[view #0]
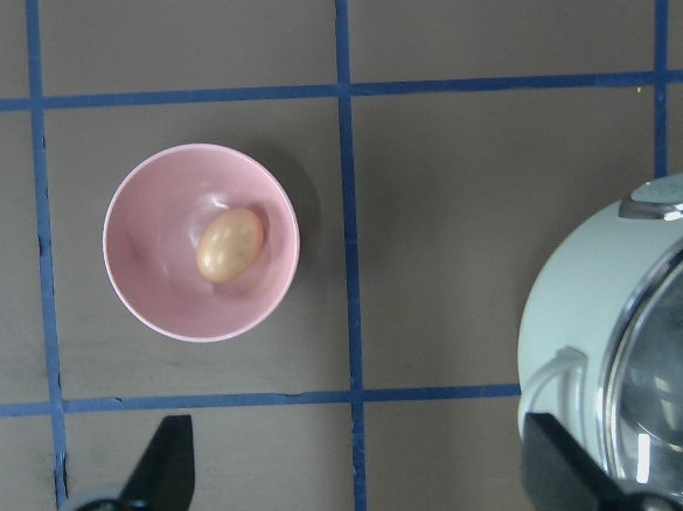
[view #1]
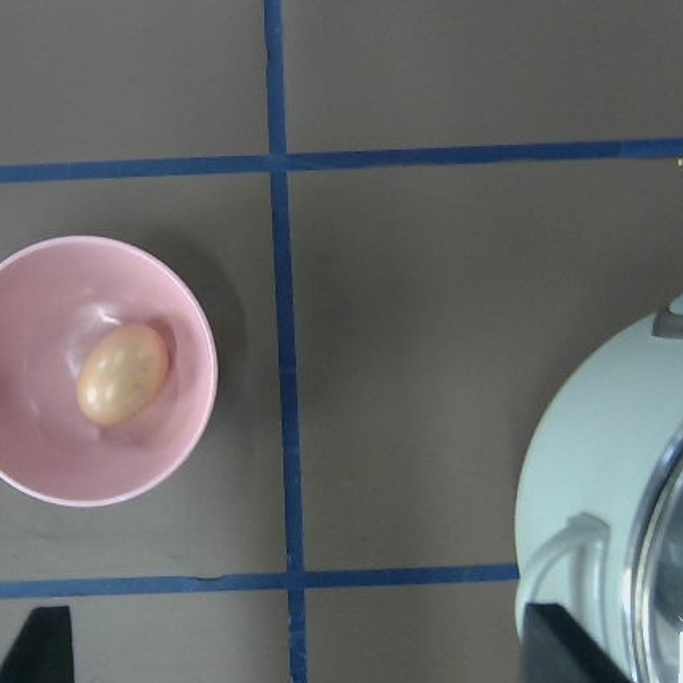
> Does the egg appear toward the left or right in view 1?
Left
